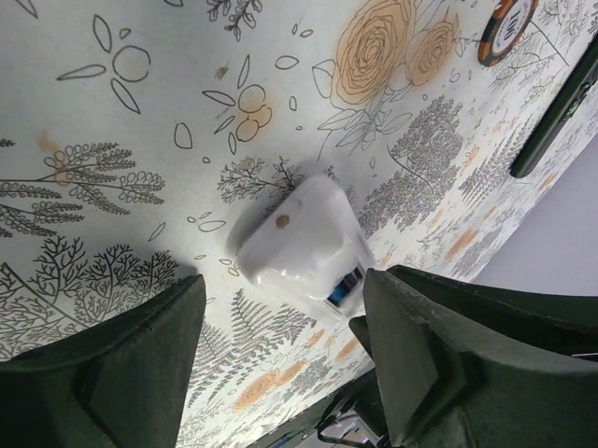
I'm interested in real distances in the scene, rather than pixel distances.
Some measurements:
How far are pixel (x=81, y=423) and pixel (x=373, y=272) from each other? Roughly is fine.
About 98 millimeters.
What distance separates pixel (x=413, y=154) from the camera? Roughly is fine.
About 214 millimeters.
If I'm looking through this camera, how far away is pixel (x=81, y=423)? Roughly is fine.
About 62 millimeters.
How far away does pixel (x=373, y=272) sit from the point where this was shot? Roughly is fine.
About 138 millimeters.
Quick check: how far is pixel (x=574, y=160) from pixel (x=322, y=128)? Roughly is fine.
About 721 millimeters.
From the camera's point of view, is pixel (x=369, y=170) or pixel (x=574, y=160) farther away?
Pixel (x=574, y=160).
